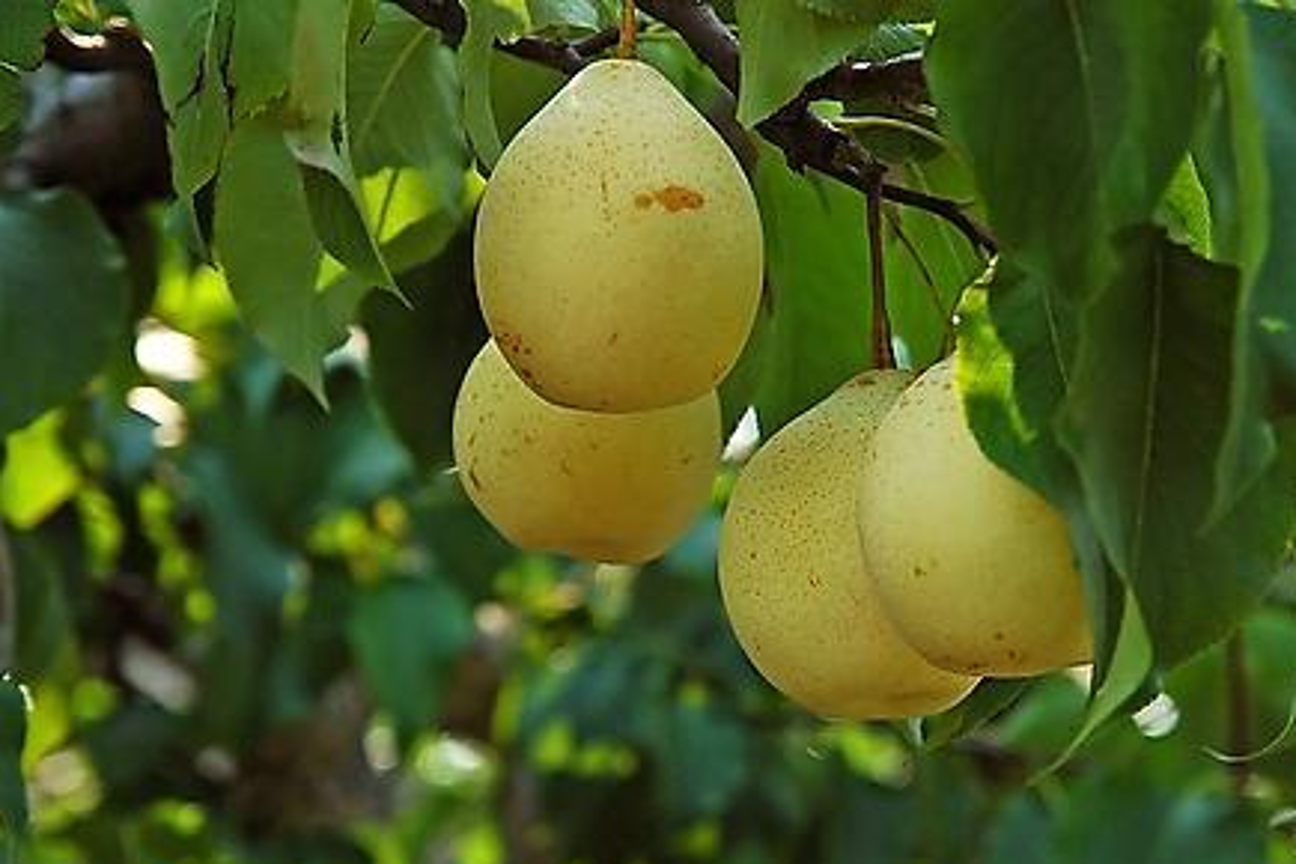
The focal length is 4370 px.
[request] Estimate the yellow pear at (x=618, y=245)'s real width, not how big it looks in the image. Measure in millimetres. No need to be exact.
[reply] Approx. 67 mm
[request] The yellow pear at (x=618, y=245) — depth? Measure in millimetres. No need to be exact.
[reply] Approx. 1032 mm
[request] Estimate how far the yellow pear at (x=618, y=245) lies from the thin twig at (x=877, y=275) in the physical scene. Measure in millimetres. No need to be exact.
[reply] Approx. 85 mm
